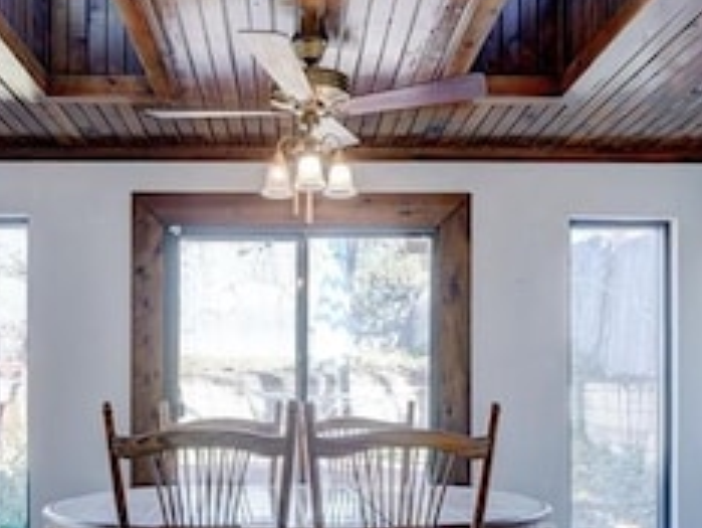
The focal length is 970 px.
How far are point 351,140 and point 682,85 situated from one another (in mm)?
1687

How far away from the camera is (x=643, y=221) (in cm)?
562

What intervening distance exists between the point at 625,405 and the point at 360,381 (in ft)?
4.93

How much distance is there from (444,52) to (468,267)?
67.2 inches

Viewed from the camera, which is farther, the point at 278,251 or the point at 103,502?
the point at 278,251

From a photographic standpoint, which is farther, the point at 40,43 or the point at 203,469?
the point at 40,43

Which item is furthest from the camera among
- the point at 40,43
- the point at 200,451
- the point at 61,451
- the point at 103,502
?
the point at 61,451

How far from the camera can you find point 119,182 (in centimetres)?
542

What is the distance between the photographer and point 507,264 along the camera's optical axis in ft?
17.9

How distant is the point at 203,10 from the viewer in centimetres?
351

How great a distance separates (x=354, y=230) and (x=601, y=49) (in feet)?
6.23

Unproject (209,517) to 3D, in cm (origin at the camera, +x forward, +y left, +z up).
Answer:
(262, 40, -71)

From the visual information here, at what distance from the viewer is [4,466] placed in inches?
206

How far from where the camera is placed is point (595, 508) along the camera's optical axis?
5.38m

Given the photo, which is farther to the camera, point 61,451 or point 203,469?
point 61,451

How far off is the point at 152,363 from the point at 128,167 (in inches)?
42.7

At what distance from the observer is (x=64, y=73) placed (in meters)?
4.38

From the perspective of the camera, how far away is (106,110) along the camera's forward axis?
4653 millimetres

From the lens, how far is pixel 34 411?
520 cm

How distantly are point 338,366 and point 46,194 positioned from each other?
1.87 meters

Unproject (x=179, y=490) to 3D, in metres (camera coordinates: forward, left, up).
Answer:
(2.65, 0.48, -0.64)

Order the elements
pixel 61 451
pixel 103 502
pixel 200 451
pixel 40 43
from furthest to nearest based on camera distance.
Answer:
1. pixel 61 451
2. pixel 40 43
3. pixel 103 502
4. pixel 200 451

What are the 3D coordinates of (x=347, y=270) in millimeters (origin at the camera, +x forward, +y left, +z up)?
(5531, 26, -53)
